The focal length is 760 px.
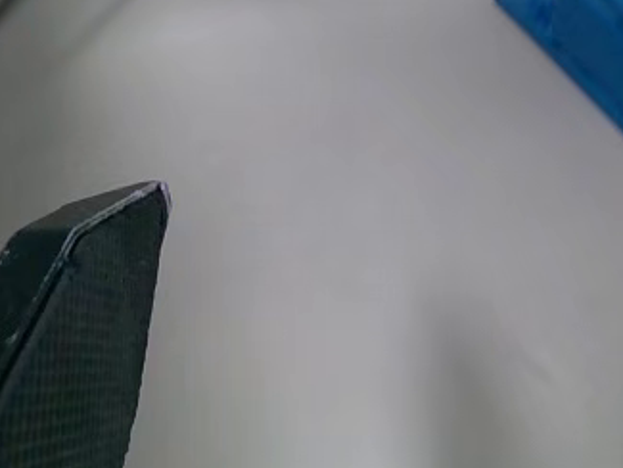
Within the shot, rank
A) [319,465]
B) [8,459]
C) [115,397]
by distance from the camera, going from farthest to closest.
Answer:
[319,465]
[115,397]
[8,459]

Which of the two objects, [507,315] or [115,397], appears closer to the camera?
[115,397]

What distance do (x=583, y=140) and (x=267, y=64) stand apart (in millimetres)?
125

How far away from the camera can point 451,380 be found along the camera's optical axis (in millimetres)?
206

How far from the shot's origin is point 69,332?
0.235 feet

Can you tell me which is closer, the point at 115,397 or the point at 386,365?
the point at 115,397

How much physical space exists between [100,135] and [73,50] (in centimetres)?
5.3

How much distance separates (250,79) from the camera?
0.953ft

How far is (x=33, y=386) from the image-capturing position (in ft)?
0.21

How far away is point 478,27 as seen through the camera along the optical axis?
0.32 meters

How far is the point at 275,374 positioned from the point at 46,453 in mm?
142

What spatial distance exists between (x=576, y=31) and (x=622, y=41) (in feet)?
0.08

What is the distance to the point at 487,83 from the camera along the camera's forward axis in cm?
29.3

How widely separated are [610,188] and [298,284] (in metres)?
0.12

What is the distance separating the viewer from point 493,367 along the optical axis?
208mm

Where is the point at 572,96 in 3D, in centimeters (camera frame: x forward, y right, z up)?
(28.8, 10.2, 5.4)

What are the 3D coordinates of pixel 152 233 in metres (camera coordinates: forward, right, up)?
(0.097, -0.020, 0.000)

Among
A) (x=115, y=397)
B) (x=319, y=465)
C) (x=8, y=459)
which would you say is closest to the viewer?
(x=8, y=459)

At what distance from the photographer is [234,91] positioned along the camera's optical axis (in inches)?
11.26

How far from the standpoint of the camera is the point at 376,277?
22.9 cm

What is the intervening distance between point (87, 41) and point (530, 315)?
0.668 feet

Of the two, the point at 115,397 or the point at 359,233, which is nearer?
the point at 115,397

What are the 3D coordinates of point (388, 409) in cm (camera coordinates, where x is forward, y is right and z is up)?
(20.1, 2.0, -4.5)
